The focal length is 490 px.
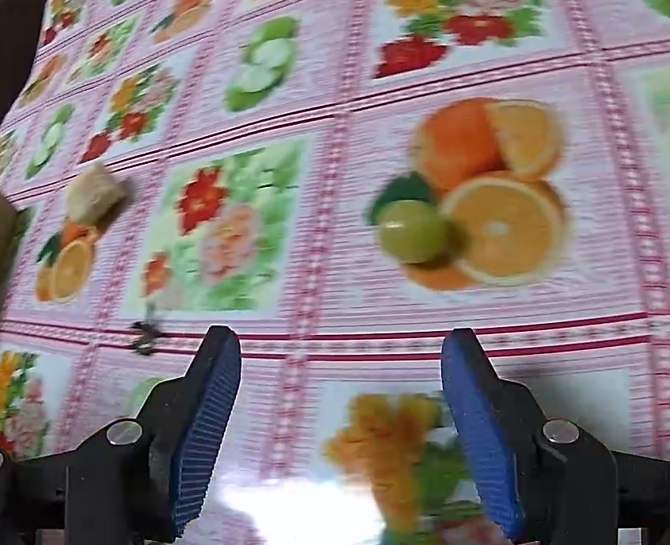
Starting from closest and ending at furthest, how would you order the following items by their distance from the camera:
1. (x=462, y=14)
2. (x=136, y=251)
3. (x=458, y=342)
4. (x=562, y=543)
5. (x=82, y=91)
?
(x=562, y=543)
(x=458, y=342)
(x=462, y=14)
(x=136, y=251)
(x=82, y=91)

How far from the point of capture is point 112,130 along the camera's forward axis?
1.110 ft

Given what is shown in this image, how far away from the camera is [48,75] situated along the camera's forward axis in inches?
19.39

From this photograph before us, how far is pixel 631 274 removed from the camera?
13.6 centimetres

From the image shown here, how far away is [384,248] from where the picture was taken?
184mm

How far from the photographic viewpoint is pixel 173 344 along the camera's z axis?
0.207 m

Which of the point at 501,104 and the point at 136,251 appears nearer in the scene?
the point at 501,104

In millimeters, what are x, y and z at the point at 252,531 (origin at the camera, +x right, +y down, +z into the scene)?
(-28, 89, 149)

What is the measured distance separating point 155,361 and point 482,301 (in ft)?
0.463

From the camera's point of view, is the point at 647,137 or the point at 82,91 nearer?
the point at 647,137

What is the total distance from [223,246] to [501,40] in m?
0.166

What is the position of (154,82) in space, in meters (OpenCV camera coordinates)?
(-0.141, -0.144, 0.342)

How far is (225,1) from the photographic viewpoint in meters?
0.366

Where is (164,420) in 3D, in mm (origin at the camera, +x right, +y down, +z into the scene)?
(-30, 27, 82)

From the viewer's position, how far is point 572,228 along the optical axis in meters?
0.153

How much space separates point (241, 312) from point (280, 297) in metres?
0.019

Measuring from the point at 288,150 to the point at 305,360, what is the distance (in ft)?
0.358

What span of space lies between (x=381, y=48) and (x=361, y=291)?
0.466ft

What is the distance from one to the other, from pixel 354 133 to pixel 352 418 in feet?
0.427

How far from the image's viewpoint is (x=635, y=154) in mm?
152

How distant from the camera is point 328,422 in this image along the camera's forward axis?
16.0 cm

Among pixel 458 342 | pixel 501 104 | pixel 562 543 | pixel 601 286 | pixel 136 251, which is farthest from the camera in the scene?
pixel 136 251

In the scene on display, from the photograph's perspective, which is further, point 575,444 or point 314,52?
point 314,52
